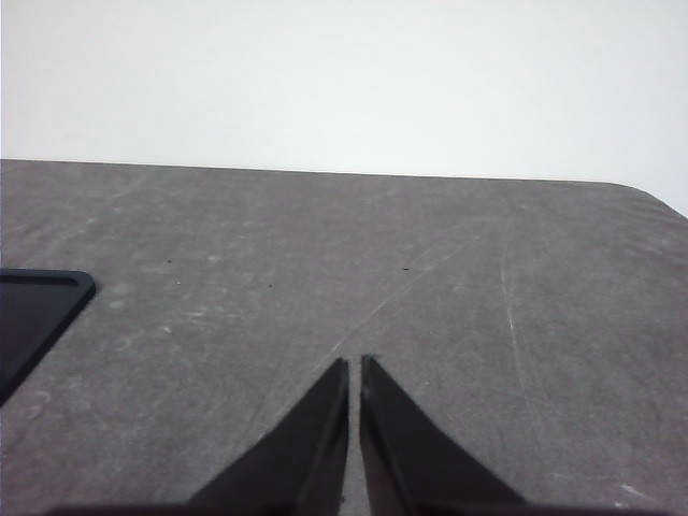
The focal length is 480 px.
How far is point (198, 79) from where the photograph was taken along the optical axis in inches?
26.35

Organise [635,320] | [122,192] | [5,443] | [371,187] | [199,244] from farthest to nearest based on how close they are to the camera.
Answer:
1. [371,187]
2. [122,192]
3. [199,244]
4. [635,320]
5. [5,443]

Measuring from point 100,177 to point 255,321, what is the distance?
416 millimetres

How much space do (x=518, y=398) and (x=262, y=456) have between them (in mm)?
281

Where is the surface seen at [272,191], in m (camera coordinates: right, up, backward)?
(-0.108, 0.086, -0.647)

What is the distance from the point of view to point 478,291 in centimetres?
44.1

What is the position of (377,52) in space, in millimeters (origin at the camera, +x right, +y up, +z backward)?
(33, 274, -654)

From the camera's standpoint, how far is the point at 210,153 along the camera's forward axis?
716mm

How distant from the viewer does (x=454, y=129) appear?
2.305 ft

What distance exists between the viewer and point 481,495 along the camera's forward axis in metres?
0.068

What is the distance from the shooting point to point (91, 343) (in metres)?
0.352

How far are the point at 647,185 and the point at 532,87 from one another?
0.244 m

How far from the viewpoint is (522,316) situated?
1.345ft

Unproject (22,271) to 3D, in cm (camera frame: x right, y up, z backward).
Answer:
(-28.4, -1.3, -41.9)

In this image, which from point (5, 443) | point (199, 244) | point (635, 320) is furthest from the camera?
point (199, 244)

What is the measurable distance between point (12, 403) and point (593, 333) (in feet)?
1.357

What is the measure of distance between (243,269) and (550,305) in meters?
0.279

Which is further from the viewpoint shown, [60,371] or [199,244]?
[199,244]

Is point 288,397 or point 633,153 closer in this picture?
point 288,397

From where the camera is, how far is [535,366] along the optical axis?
1.160 feet

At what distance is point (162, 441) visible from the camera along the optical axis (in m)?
0.278

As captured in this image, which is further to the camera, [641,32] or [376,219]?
[641,32]

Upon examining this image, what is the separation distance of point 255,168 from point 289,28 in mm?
199
